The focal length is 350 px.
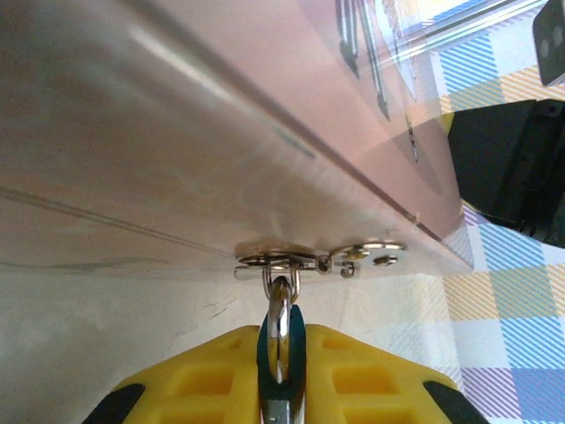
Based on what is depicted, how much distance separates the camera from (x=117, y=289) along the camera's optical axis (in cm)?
10.2

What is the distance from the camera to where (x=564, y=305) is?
60.0 cm

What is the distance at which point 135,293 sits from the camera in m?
0.107

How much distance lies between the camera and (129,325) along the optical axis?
0.338 ft

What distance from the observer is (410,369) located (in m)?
0.067

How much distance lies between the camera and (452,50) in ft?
2.299

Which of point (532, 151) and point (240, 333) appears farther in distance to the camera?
point (532, 151)

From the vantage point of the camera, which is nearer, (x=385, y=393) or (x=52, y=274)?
(x=385, y=393)

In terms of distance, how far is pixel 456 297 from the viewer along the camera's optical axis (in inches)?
26.87

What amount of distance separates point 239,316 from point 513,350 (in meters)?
0.686

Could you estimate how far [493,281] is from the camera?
0.652 meters

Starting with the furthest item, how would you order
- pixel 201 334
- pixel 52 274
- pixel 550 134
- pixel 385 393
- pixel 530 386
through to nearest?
pixel 530 386 > pixel 550 134 > pixel 201 334 > pixel 52 274 > pixel 385 393

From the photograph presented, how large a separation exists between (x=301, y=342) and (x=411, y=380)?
0.024 metres

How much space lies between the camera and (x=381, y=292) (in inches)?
12.52

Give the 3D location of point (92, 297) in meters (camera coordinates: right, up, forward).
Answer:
(-0.052, -0.023, 0.095)

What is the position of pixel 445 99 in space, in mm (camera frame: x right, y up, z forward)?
(327, 227, 705)

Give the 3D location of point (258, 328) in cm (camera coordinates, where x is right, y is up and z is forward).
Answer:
(-0.6, -2.9, 8.8)

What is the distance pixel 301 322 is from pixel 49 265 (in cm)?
6.1

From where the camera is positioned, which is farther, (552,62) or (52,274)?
(552,62)

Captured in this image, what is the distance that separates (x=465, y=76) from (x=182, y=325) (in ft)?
2.481

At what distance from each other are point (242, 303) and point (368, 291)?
166 mm

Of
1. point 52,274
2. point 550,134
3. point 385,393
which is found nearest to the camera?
point 385,393

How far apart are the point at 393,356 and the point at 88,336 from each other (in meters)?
0.078
